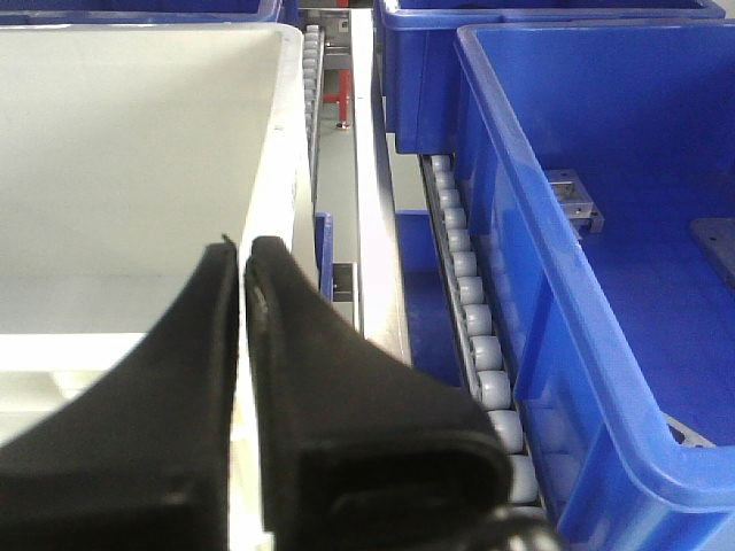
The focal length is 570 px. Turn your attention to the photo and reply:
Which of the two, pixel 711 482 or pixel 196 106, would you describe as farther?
pixel 196 106

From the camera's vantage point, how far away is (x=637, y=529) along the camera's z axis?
241mm

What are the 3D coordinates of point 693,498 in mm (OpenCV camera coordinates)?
(115, 86, 199)

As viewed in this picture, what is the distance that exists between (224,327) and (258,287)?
0.045 feet

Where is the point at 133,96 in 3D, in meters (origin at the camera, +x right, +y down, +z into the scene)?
(-0.147, -0.099, 0.363)

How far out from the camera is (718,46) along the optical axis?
541 millimetres

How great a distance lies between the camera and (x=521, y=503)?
1.156ft

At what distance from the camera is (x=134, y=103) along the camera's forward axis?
365mm

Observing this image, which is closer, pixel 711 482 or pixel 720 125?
pixel 711 482

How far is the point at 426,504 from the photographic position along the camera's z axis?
0.197 feet

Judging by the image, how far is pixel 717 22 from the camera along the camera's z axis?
528 millimetres

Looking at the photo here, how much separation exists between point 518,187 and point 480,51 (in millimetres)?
197

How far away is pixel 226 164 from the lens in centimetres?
39.3

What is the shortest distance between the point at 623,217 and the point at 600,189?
4.6 centimetres

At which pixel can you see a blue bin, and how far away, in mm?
(597, 230), 551 mm

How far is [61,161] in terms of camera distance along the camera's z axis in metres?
0.391

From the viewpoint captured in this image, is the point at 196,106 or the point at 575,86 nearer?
the point at 196,106

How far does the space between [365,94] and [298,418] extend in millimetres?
685
